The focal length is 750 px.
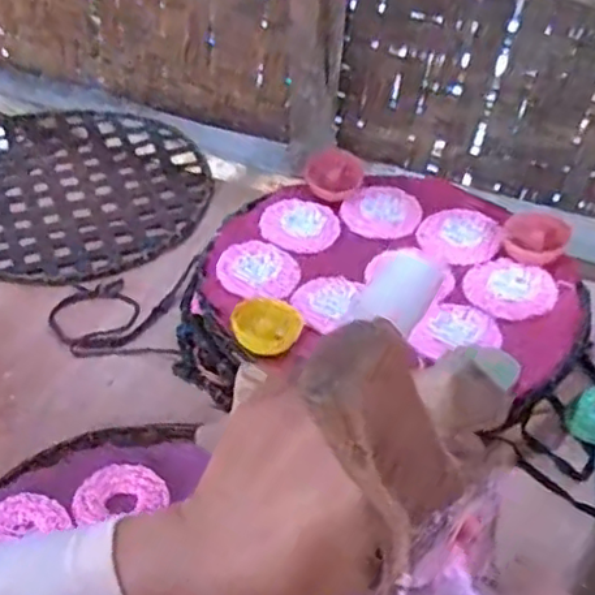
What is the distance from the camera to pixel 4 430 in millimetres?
686

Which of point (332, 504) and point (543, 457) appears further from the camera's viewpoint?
point (543, 457)

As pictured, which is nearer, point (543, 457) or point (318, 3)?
point (543, 457)

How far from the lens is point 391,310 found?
42.1 cm

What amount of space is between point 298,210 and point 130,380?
0.834 feet

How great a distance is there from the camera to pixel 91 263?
88.3 cm

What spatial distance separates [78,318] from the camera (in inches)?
31.63

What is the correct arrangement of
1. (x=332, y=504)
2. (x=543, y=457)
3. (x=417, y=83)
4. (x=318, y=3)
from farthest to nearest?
(x=417, y=83) > (x=318, y=3) > (x=543, y=457) > (x=332, y=504)

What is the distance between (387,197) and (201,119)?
0.468 metres

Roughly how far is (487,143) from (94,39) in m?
0.610

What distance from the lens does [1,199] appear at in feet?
3.158

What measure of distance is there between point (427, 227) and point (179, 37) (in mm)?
560

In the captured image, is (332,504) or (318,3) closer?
(332,504)

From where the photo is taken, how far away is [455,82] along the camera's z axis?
3.507ft

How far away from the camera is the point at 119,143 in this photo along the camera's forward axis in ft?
3.613

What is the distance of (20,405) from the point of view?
70.1 centimetres

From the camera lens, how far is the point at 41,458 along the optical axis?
0.640 metres

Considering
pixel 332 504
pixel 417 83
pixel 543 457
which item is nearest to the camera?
pixel 332 504

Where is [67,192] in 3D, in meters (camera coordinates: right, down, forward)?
(-0.306, -0.135, 1.005)

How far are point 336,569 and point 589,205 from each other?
881 mm

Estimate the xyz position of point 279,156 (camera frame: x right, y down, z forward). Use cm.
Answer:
(-3.7, -19.8, 120.5)

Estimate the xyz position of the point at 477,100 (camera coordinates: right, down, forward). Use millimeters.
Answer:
(212, -230, 1069)

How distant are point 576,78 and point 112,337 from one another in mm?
619
